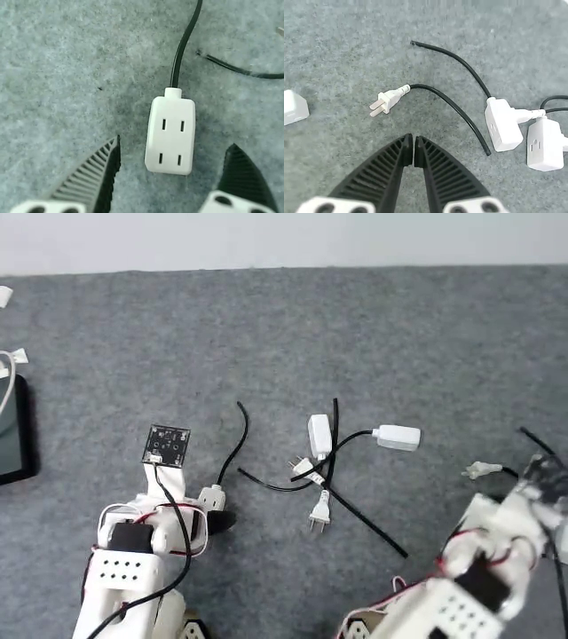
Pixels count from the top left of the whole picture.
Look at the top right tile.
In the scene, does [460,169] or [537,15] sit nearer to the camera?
[460,169]

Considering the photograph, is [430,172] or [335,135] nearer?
[430,172]

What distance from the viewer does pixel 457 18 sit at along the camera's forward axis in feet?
0.955

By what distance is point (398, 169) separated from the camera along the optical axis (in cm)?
10.2

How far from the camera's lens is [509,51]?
0.278m

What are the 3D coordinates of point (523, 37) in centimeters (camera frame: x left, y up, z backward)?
(-13.6, 10.1, -29.3)

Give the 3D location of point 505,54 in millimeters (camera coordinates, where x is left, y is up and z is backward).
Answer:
(-104, 73, -276)

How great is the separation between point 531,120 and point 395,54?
0.183 m

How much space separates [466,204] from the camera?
75mm

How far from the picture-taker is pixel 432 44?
265mm

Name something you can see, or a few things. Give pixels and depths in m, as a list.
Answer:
- white block (293, 108): 0.177 m

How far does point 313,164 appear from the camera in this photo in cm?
18.7

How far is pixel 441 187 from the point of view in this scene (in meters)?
0.087

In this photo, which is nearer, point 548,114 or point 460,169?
point 460,169

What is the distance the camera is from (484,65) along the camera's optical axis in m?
0.262

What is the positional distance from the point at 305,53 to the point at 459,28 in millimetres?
199

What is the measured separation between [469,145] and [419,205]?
7.7cm
